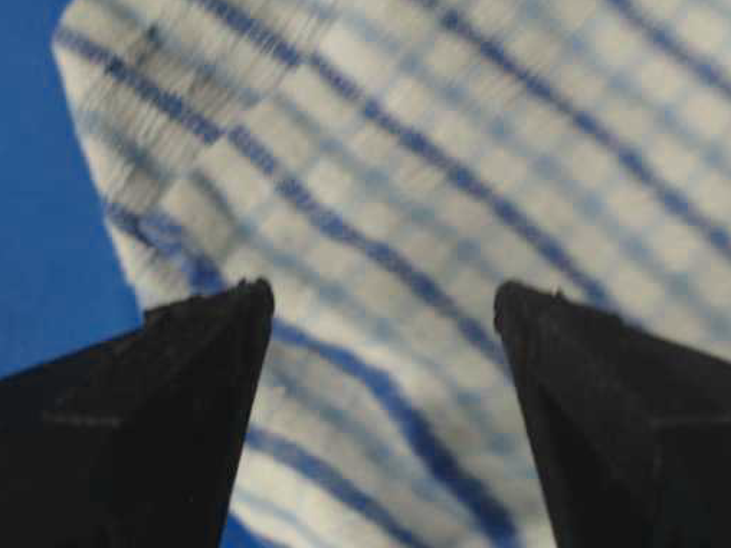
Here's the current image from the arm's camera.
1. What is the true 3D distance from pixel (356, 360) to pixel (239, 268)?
34 millimeters
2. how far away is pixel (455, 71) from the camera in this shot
211 millimeters
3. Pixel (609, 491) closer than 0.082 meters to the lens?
nope
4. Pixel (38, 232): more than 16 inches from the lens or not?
nope
